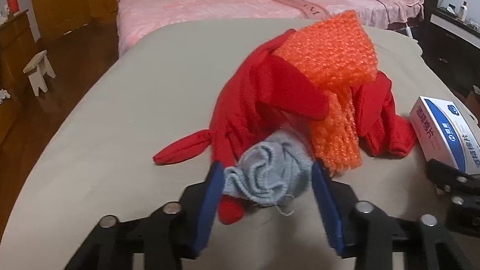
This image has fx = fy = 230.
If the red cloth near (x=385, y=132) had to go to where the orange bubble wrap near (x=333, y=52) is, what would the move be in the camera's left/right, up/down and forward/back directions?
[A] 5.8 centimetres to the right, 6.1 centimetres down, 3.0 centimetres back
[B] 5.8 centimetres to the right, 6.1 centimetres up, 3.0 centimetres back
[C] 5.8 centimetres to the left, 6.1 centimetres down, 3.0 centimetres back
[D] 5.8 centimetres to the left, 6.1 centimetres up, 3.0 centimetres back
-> [D]
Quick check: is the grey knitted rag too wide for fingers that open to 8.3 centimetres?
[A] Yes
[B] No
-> [B]
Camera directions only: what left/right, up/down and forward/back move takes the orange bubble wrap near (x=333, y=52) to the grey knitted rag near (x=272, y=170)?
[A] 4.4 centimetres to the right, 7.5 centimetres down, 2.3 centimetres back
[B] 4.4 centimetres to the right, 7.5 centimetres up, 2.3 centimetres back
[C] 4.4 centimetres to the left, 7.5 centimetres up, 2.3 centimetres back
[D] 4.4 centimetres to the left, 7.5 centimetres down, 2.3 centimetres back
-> [D]
